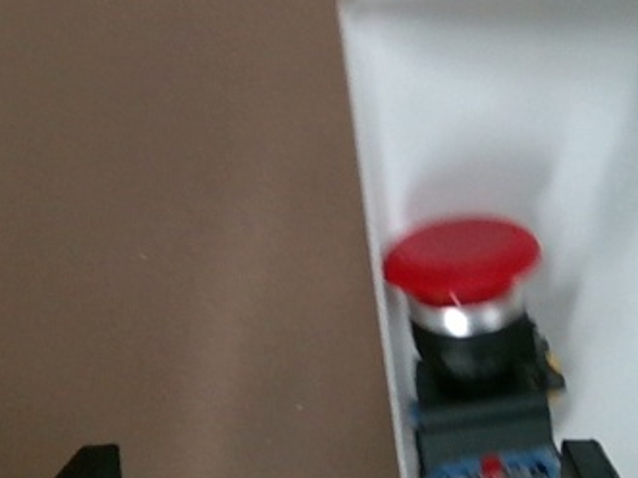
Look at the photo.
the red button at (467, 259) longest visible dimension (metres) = 0.04
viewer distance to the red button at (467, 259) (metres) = 0.18
